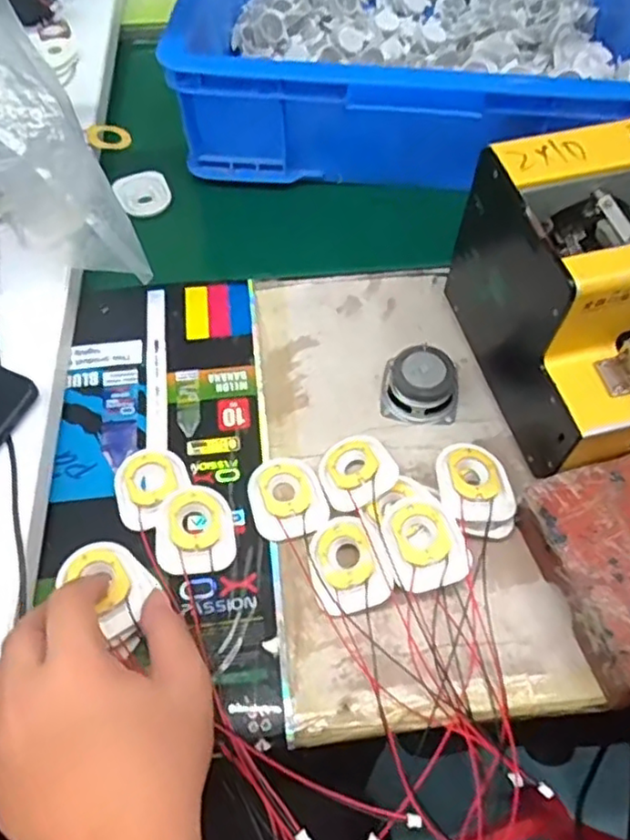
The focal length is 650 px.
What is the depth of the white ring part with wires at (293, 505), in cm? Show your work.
Edge pixels: (282, 458), (282, 541)
Physical size ≈ 5.7 cm
Apparent size = 541 - 458 = 83 px
Depth = focal length · physical size / apparent size = 650 · 5.7 / 83 = 44.6 cm
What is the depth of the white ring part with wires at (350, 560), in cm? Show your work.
Edge pixels: (331, 520), (374, 608)
Physical size ≈ 6.1 cm
Apparent size = √((374 - 331)² + (608 - 520)²) = 98 px
Depth = focal length · physical size / apparent size = 650 · 6.1 / 98 = 40.5 cm
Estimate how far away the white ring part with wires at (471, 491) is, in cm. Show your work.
Edge pixels: (476, 444), (476, 537)
Physical size ≈ 6.2 cm
Apparent size = 537 - 444 = 93 px
Depth = focal length · physical size / apparent size = 650 · 6.2 / 93 = 43.3 cm
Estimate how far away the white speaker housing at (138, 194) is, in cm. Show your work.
Edge pixels: (115, 194), (172, 195)
Physical size ≈ 5.3 cm
Apparent size = √((172 - 115)² + (195 - 194)²) = 57 px
Depth = focal length · physical size / apparent size = 650 · 5.3 / 57 = 60.4 cm
